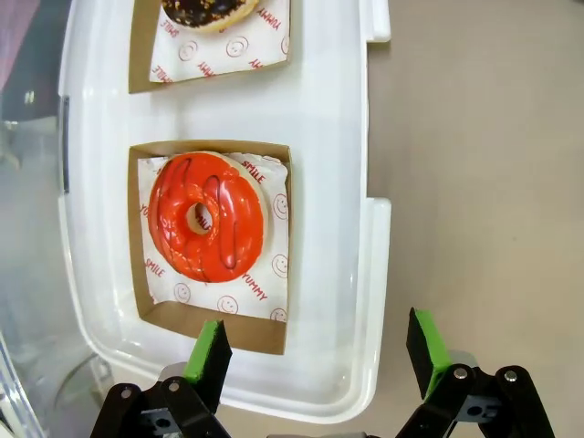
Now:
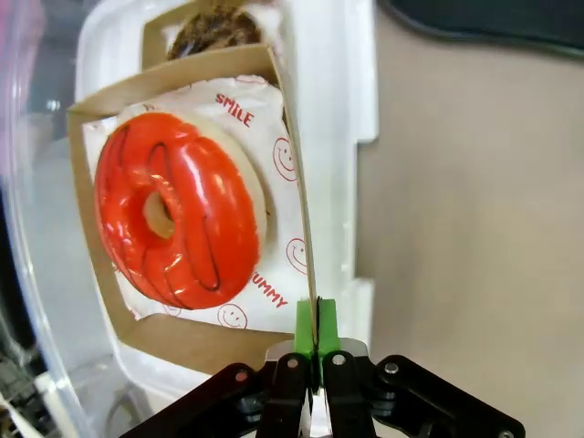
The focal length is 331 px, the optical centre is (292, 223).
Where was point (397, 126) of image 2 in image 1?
[410, 37]
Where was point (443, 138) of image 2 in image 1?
[460, 51]
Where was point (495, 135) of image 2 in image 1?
[512, 53]
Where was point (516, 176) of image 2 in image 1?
[537, 95]
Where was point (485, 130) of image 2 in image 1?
[502, 46]
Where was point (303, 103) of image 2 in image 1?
[309, 14]
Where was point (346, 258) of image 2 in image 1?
[355, 179]
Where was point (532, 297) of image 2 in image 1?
[564, 236]
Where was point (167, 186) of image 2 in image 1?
moved
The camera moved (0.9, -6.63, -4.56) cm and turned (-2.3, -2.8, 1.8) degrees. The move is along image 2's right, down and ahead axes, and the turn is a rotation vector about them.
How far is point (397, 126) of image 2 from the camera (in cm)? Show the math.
Match in image 1: (410, 37)
Lens distortion: too large to triangulate
Depth ≈ 22.8 cm
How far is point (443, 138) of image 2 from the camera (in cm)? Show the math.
Match in image 1: (460, 51)
Lens distortion: too large to triangulate
Depth ≈ 21.9 cm
